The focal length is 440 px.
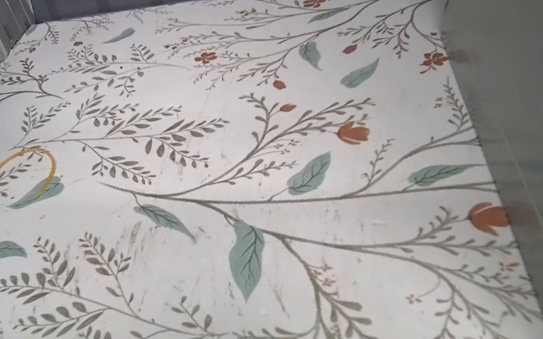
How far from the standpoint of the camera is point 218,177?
0.228m

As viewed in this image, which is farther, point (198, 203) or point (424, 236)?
point (198, 203)

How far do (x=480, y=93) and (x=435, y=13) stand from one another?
10.5 cm

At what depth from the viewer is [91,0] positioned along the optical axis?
0.439 metres

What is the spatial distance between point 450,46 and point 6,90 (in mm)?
305

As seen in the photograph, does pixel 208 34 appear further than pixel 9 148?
Yes

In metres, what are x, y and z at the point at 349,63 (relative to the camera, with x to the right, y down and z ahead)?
(0.044, -0.058, 0.287)

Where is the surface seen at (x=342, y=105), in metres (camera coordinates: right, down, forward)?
(0.037, -0.032, 0.260)

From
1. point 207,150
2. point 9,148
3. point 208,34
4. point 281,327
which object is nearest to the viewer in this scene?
point 281,327

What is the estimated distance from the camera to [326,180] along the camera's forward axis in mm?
220

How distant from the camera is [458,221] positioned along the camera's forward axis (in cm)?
19.4

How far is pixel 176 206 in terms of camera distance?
8.54 inches

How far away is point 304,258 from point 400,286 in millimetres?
38

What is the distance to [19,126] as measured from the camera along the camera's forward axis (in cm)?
28.4

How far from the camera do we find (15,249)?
207 millimetres

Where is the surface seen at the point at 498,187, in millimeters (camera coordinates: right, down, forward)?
(92, 9, 203)

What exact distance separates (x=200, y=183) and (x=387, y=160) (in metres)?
0.091

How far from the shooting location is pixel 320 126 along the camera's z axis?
248 millimetres

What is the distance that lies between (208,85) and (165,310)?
0.514 ft

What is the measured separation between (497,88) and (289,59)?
130 millimetres

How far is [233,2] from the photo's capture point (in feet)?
1.213

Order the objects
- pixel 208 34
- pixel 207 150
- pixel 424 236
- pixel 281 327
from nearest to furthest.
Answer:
pixel 281 327 → pixel 424 236 → pixel 207 150 → pixel 208 34
